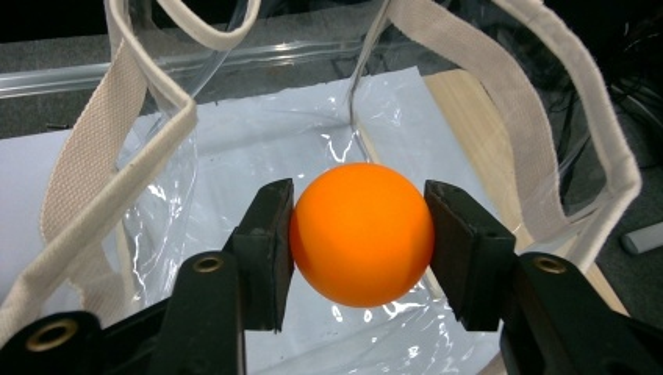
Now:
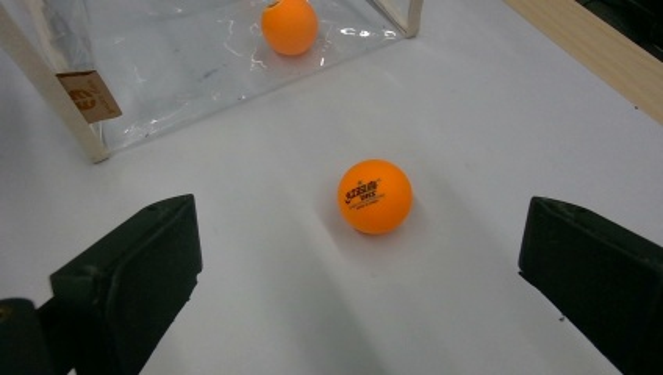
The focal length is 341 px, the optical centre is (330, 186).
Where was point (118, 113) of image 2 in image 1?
out of view
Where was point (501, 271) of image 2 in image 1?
out of view
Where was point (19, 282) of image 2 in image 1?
out of view
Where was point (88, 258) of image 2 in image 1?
on the gripper
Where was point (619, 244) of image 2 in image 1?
on the gripper
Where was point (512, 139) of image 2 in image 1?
out of view
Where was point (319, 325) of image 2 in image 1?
out of view
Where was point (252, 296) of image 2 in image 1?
out of view
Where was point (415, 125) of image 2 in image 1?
out of view
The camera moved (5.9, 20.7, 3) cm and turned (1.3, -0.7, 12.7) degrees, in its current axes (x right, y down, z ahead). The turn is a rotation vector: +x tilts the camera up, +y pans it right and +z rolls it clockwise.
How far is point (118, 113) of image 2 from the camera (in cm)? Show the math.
In image 1: out of view, so can't triangulate
Estimated depth ≈ 19.1 cm
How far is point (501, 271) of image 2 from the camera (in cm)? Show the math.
In image 1: out of view, so can't triangulate
Estimated depth ≈ 18.7 cm
